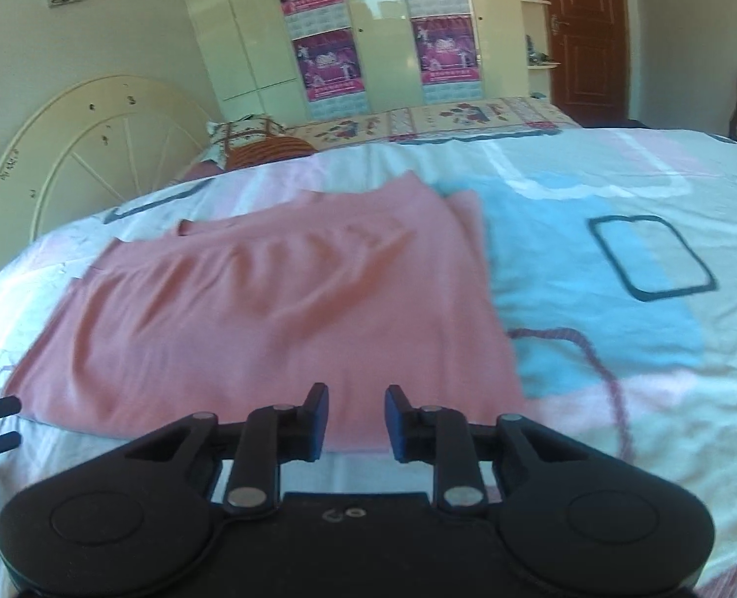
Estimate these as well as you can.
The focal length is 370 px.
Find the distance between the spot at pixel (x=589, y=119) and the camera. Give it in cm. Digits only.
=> 240.0
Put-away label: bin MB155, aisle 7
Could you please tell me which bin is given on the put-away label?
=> The label gives the bin as MB155.
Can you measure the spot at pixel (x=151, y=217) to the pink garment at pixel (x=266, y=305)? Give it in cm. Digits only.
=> 36.5
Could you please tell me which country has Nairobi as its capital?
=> Kenya
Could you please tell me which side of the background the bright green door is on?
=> The door in the background is actually brown, and it is on the right side.
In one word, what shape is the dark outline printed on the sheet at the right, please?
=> Square
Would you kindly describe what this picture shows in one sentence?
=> A black two-fingered gripper is in front of a pink garment laid out on a patterned bedsheet, with furniture in the background of the room.
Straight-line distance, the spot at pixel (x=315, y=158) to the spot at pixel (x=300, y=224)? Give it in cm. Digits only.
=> 20.8
